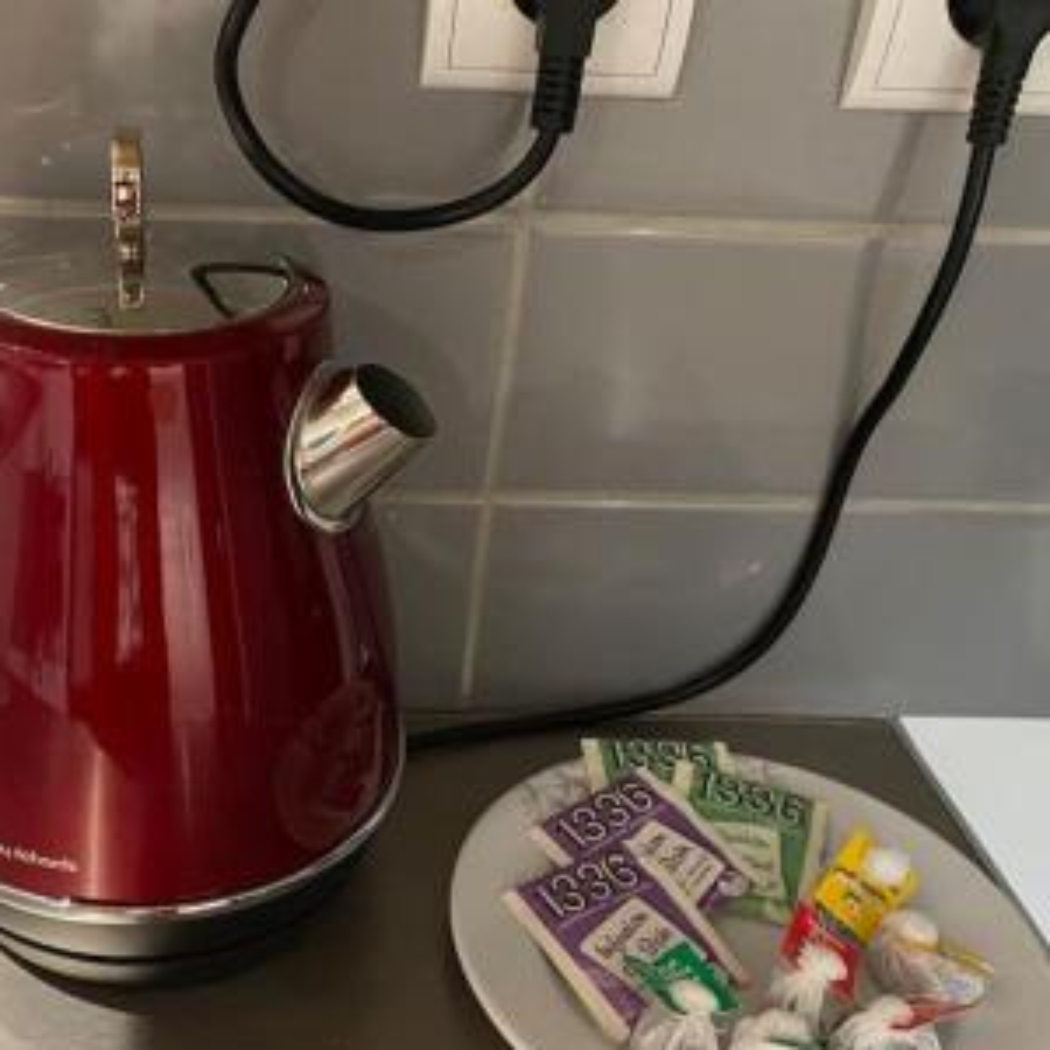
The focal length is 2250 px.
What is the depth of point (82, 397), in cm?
67.2
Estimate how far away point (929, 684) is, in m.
0.938
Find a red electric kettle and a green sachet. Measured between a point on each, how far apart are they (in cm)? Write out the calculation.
Red electric kettle: pixel (117, 579), depth ≈ 68.6 cm
Green sachet: pixel (761, 834), depth ≈ 84.3 cm
Offset in the image plane ≈ 24.6 cm
Depth offset = 84.3 − 68.6 = 15.7 cm
Straight-line distance = √(offset in the image plane² + depth offset²) = √(24.6² + 15.7²) = 29.2 cm
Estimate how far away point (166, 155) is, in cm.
78.8
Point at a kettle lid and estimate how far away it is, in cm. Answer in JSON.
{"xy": [127, 274], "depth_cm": 69.0}
